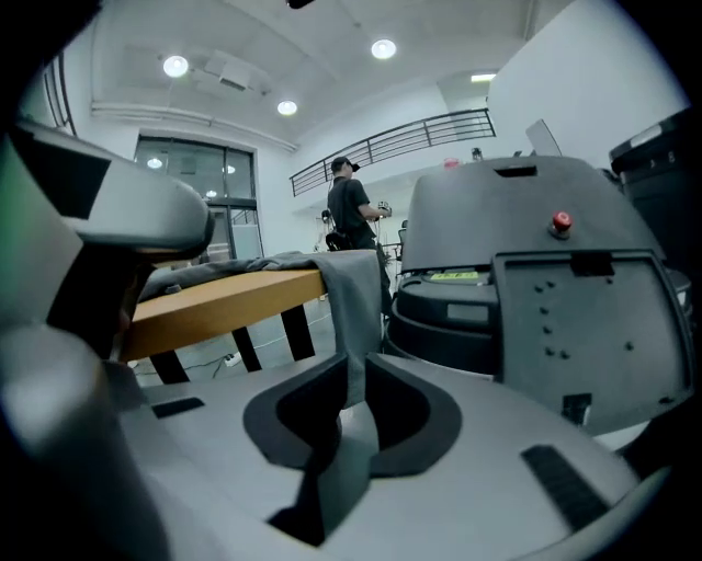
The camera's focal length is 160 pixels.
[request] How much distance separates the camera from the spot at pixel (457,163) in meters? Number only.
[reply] 0.78
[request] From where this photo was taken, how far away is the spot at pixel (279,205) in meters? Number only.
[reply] 4.99
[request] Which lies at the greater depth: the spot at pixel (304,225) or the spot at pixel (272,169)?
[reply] spot at pixel (304,225)
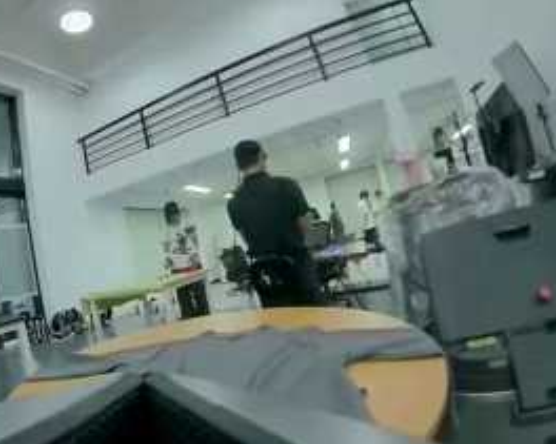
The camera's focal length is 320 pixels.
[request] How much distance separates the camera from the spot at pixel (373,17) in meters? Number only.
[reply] 4.32
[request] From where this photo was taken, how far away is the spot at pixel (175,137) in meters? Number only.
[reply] 4.82
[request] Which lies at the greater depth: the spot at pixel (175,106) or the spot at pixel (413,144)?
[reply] spot at pixel (175,106)
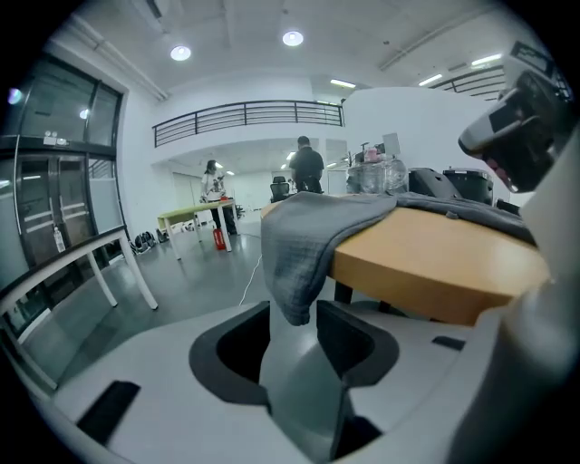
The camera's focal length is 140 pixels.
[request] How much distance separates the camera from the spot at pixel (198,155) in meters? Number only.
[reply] 3.56
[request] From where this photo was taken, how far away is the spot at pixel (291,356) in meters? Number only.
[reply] 0.59
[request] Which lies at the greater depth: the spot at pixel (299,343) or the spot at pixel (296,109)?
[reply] spot at pixel (296,109)
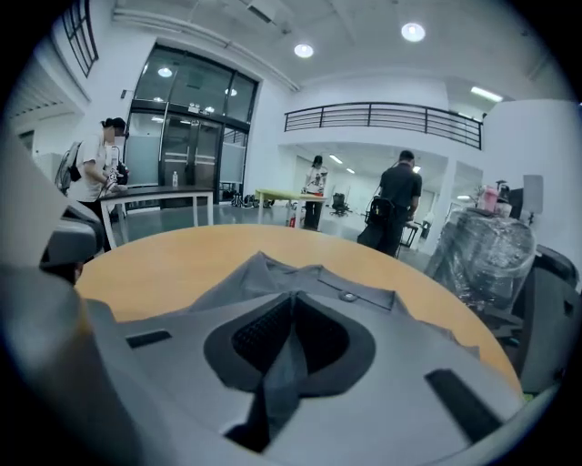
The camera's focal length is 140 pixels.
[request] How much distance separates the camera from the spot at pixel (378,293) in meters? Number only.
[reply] 0.25
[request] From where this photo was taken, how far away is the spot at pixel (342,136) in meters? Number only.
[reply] 3.32
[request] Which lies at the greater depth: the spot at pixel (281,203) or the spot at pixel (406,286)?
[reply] spot at pixel (281,203)
